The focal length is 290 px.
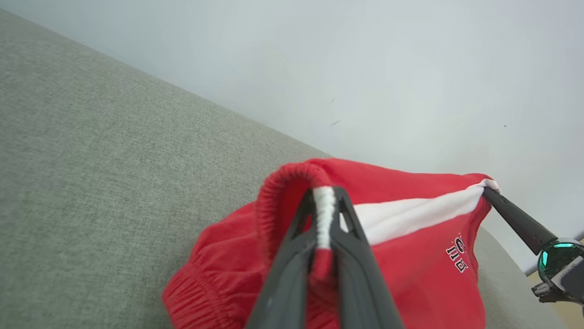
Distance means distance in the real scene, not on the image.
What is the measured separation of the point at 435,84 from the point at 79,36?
0.591 m

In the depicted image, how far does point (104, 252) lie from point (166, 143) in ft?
0.325

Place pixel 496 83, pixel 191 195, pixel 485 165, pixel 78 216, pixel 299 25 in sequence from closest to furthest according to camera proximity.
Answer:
pixel 78 216 → pixel 191 195 → pixel 299 25 → pixel 496 83 → pixel 485 165

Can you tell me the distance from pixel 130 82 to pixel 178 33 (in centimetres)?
19.9

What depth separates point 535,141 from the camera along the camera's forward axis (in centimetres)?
68.3

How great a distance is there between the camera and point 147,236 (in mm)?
154

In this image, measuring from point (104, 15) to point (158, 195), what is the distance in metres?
0.346

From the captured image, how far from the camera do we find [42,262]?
0.121 m

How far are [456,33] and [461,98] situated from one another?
0.144 meters

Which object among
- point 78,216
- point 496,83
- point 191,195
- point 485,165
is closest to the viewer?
point 78,216

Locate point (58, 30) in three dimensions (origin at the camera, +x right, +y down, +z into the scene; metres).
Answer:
(-0.305, -0.175, 0.391)

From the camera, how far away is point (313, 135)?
1.876 feet

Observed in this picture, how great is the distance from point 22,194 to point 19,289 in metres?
0.046

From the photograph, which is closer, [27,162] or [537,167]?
[27,162]

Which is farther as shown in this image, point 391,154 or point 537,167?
point 537,167

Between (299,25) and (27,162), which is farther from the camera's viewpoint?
(299,25)

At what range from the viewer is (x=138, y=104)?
0.786ft

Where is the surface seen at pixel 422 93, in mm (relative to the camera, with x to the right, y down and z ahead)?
(264, -144, 563)

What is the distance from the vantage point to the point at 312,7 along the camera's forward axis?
436 millimetres

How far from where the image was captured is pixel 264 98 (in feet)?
1.664

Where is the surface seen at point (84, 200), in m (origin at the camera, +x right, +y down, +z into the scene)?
(-0.103, 0.018, 0.149)

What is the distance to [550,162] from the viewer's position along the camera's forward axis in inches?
29.13

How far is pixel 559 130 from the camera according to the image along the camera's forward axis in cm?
66.4
